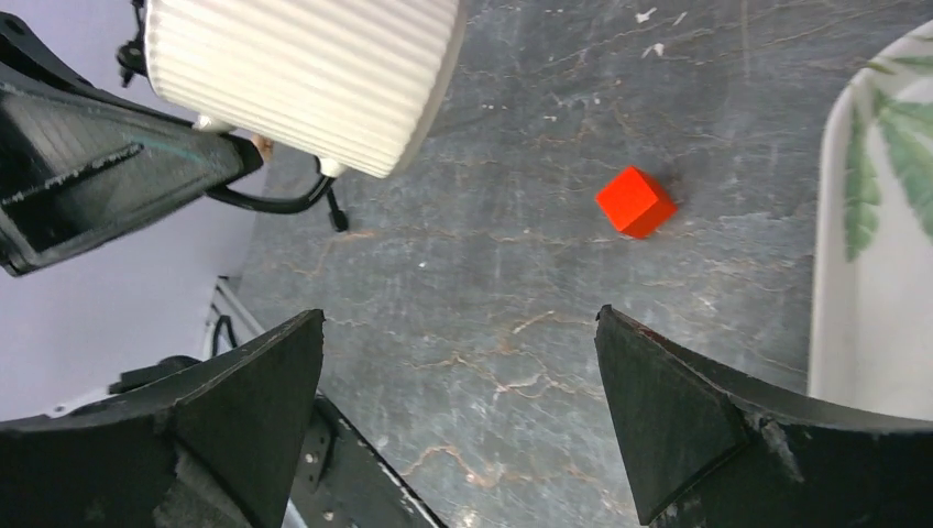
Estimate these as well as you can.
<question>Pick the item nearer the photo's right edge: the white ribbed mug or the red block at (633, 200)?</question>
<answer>the red block</answer>
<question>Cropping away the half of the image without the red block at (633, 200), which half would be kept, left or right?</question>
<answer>right</answer>
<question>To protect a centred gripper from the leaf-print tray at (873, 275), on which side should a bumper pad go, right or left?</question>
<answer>right</answer>
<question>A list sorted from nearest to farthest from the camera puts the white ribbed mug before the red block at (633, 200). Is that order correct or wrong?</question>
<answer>correct</answer>
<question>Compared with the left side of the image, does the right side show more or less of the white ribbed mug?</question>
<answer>less</answer>
